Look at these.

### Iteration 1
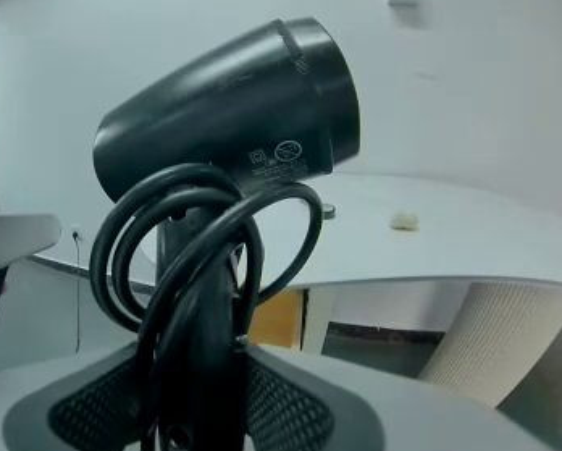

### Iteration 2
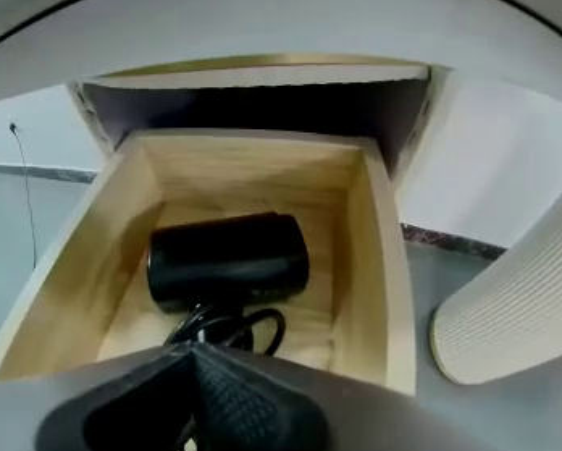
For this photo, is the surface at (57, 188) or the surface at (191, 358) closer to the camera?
The closer one is the surface at (191, 358).

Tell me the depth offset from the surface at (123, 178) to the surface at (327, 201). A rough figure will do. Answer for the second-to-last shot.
53 centimetres farther.

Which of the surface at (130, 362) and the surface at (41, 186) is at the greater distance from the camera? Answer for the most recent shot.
The surface at (41, 186) lies farther out.

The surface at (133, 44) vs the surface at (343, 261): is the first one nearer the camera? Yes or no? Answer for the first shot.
no

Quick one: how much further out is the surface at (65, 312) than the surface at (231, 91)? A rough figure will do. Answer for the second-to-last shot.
Approximately 95 centimetres.

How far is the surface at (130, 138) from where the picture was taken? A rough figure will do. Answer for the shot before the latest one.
Roughly 9 centimetres.

